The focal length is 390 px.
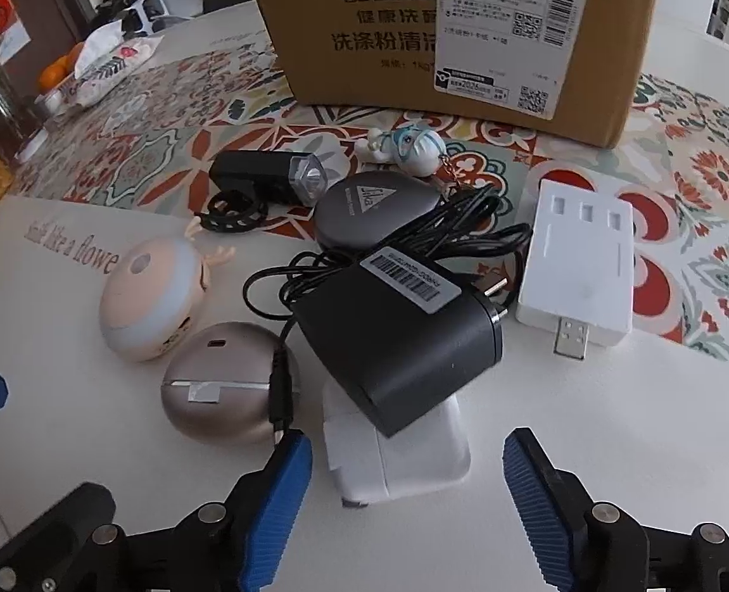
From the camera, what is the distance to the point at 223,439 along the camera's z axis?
0.439 ft

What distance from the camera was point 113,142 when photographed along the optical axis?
0.371m

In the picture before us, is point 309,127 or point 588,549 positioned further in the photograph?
point 309,127

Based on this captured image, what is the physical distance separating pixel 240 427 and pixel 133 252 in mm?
122

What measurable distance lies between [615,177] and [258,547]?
0.241 metres

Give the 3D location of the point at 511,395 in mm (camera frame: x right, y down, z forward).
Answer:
(57, 38, 140)

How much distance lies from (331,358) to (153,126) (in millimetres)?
390

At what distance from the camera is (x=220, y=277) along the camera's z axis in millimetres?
205

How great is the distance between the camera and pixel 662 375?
0.127 m

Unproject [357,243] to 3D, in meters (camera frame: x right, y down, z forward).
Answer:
(-0.003, -0.022, 0.162)

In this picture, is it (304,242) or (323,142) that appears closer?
(304,242)

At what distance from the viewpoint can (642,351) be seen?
0.135 m

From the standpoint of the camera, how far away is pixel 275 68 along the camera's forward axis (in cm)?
34.8

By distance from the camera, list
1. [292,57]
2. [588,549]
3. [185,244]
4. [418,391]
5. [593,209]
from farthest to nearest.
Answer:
[292,57], [185,244], [593,209], [418,391], [588,549]

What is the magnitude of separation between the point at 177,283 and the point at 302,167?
3.39 inches

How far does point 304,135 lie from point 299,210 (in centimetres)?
7.7

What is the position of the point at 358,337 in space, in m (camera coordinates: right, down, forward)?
(-0.002, 0.011, 0.103)

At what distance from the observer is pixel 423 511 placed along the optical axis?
0.125 meters

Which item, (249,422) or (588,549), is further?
(249,422)

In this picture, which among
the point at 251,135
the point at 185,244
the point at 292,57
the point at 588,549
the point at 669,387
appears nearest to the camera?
the point at 588,549

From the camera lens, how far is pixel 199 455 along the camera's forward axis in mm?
155

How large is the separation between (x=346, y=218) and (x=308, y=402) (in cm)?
7.9

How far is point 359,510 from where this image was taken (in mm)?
130
